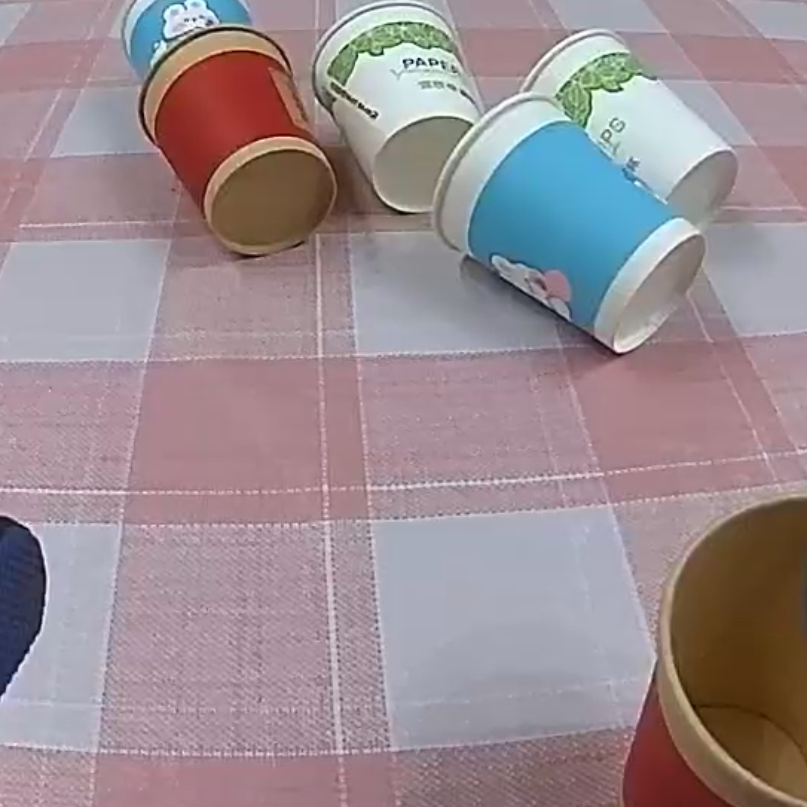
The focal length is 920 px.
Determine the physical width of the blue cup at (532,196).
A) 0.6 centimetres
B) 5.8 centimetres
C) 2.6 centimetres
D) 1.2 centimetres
B) 5.8 centimetres
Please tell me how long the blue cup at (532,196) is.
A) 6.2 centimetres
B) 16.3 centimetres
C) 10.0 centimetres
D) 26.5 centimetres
C) 10.0 centimetres
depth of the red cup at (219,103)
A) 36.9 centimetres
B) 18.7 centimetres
A) 36.9 centimetres
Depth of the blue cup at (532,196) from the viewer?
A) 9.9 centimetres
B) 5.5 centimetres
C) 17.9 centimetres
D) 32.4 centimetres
D) 32.4 centimetres
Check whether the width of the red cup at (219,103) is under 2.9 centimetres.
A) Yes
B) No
B) No
